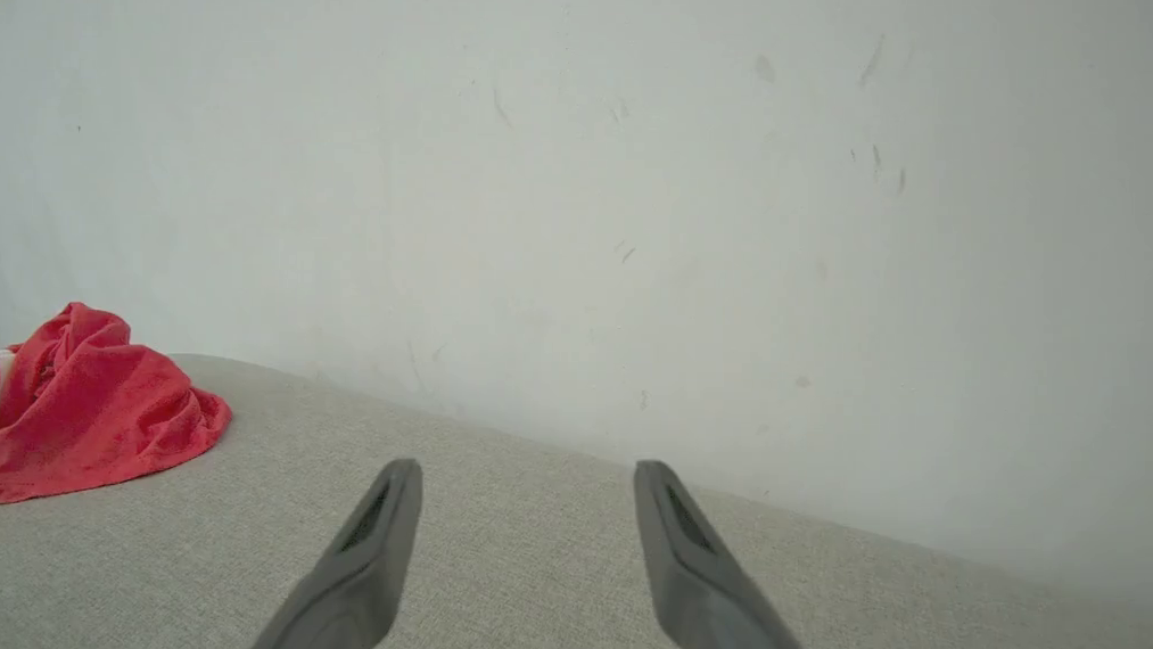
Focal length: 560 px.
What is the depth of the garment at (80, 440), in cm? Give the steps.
Real size: about 12.6 cm
Endpoints: (35, 497), (152, 350)
Apparent size = sqrt((152 - 35)^2 + (497 - 350)^2) = 188 px
Distance from the camera = focal length * real size / apparent size = 560 * 12.6 / 188 = 37.5 cm
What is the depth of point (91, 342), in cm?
39.9
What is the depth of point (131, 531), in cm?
31.1
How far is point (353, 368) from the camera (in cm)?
68.5
